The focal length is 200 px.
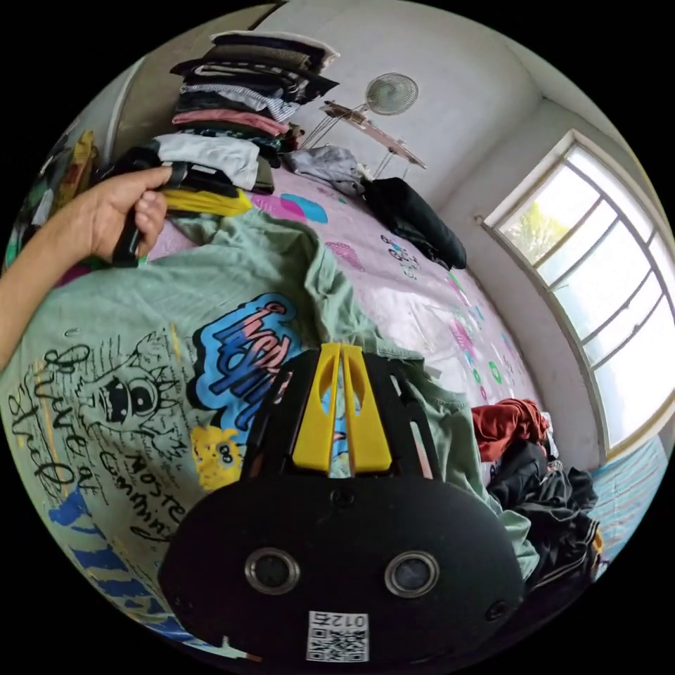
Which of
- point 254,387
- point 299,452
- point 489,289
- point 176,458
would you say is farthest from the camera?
point 489,289

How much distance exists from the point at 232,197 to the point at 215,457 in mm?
370

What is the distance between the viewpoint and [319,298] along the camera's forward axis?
10.74 inches

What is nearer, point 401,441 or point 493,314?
point 401,441

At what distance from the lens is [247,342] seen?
8.62 inches

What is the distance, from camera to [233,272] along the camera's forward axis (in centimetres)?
25.2

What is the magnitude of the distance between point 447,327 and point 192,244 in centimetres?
69.6

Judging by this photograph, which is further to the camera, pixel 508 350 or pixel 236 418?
pixel 508 350

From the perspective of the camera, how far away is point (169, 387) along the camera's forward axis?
0.150 metres

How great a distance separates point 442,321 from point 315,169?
0.935 meters

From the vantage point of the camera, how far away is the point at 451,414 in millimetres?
324

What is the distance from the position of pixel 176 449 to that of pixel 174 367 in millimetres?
82

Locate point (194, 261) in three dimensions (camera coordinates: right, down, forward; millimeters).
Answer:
(-198, -114, 215)

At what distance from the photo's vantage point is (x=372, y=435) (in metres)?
0.067

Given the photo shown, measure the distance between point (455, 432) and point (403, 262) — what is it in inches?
23.91

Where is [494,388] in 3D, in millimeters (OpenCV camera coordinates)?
(589, 164, 589)

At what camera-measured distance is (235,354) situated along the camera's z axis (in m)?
0.204

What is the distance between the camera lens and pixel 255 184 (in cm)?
40.4

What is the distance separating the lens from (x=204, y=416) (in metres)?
0.157

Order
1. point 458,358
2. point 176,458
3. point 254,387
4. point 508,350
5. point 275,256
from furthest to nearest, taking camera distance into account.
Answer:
point 508,350 → point 458,358 → point 275,256 → point 254,387 → point 176,458

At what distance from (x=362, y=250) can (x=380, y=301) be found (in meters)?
0.208

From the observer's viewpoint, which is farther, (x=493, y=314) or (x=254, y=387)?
(x=493, y=314)

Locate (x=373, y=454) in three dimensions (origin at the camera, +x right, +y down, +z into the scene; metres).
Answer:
(0.012, 0.038, 0.061)
